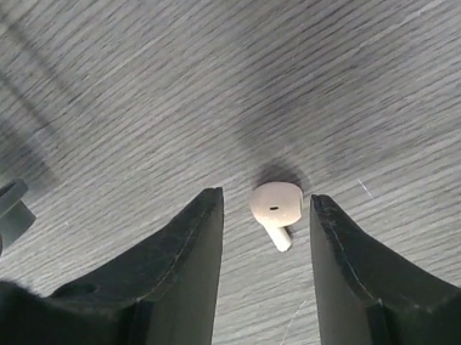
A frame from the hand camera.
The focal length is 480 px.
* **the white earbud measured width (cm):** 1.6
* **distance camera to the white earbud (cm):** 15.8
